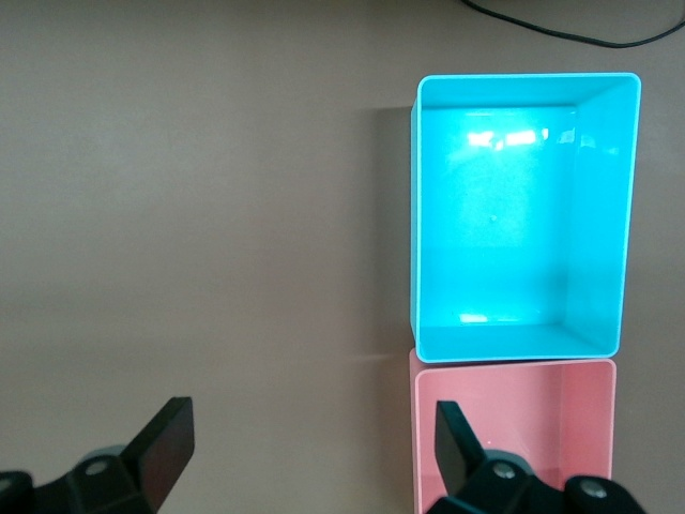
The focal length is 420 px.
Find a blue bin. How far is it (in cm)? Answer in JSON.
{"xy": [524, 157], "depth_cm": 54.5}
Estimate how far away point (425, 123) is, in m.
0.538
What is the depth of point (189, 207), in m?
0.551
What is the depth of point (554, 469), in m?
0.609
